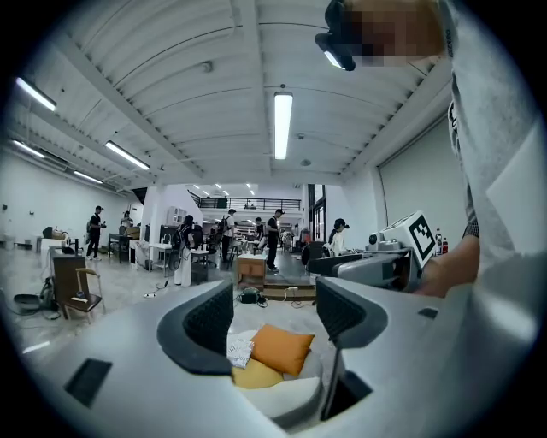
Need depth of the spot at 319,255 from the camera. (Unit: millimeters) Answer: 3209 millimeters.
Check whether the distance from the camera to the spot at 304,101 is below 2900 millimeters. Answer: Yes.
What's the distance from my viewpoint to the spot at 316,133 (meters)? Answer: 1.77 meters.
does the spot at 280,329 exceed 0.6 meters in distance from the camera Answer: Yes.
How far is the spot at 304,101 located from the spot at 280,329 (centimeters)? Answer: 246 centimeters.
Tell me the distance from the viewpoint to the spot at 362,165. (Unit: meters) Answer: 2.15 meters.
